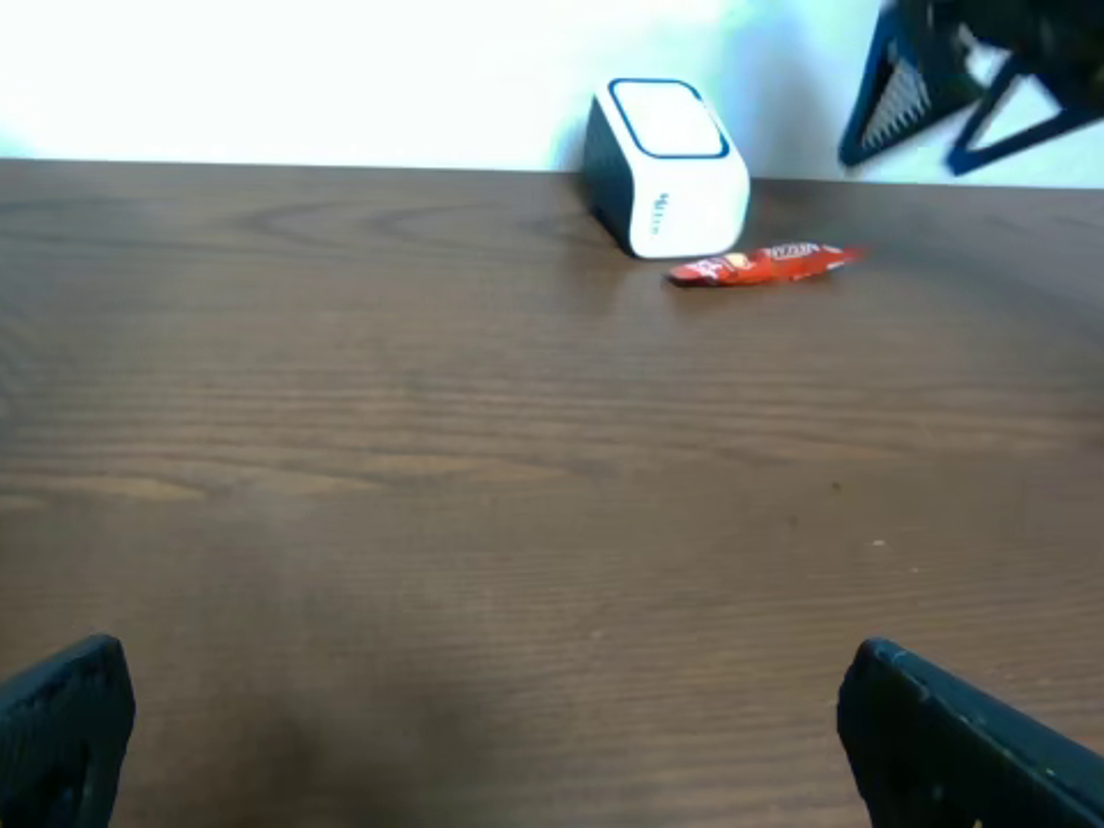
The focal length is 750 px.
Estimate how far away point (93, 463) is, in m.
0.320
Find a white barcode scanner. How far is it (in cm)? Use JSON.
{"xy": [668, 180], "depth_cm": 48.1}
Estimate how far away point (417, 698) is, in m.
0.253
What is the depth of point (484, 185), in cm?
58.2
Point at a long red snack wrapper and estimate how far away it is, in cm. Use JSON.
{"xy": [785, 263], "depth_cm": 50.5}
